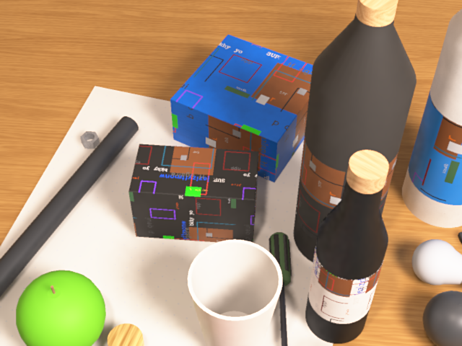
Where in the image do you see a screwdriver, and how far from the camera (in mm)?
(284,259), 760 mm

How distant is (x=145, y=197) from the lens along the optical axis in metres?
0.747

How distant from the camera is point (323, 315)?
0.690 m

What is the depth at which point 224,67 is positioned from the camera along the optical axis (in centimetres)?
87.8

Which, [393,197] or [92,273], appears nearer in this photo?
[92,273]

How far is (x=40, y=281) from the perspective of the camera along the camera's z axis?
0.681 m

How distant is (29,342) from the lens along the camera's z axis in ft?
2.195

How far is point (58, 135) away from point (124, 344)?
31.4 centimetres

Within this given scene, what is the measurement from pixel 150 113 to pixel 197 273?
315 mm

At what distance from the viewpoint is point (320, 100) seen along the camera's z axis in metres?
0.620

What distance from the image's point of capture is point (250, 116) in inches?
32.49

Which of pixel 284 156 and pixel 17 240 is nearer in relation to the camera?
pixel 17 240

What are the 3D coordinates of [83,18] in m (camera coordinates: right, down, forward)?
(-0.209, -0.219, 1.050)

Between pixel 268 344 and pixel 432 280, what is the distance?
176 mm

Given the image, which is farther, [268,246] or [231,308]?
[268,246]

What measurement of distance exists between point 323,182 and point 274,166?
0.153 m

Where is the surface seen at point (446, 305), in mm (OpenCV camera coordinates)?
(200, 124, 689)

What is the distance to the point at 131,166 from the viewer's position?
868mm

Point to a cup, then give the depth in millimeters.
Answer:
(234, 292), 719 millimeters
